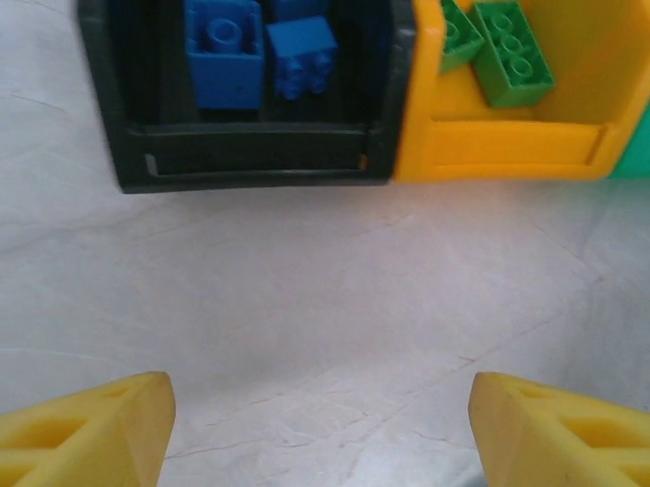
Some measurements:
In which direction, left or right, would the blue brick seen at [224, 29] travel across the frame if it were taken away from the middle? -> left
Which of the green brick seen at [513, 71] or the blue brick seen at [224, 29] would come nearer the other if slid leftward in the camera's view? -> the green brick
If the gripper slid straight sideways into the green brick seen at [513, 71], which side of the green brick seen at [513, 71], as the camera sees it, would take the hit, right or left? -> left
